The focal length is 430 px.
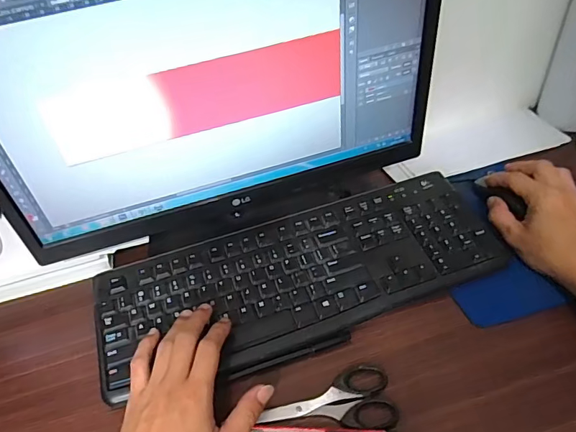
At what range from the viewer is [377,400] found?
0.39m

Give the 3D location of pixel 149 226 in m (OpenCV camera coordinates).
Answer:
(-0.175, 0.014, 0.535)

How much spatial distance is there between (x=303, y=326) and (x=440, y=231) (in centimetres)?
19.5

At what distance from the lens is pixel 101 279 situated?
48.2cm

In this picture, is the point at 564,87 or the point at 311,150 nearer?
the point at 311,150

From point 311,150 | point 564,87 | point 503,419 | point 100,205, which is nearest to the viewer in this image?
point 503,419

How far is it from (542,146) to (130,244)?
589 mm

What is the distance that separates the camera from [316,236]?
0.50 metres

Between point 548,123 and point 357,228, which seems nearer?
point 357,228

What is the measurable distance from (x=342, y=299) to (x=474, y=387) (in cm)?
14.1

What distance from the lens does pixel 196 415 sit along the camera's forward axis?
34.8 centimetres

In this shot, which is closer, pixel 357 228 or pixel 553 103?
pixel 357 228

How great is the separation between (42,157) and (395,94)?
345 millimetres

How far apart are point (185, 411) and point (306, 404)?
0.11m

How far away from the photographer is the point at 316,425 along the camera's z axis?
14.97 inches

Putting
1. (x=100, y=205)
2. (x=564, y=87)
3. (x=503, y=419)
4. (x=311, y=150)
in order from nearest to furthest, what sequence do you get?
(x=503, y=419), (x=100, y=205), (x=311, y=150), (x=564, y=87)

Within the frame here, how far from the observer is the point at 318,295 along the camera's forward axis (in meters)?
0.45

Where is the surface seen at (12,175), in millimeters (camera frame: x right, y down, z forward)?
(-242, -36, 369)

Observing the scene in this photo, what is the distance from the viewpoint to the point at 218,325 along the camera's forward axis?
15.80 inches

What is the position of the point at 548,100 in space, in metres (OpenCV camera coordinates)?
(0.382, -0.169, 0.656)

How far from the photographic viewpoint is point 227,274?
0.47m

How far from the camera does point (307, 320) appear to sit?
17.29 inches

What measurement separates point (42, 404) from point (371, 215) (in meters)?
0.40
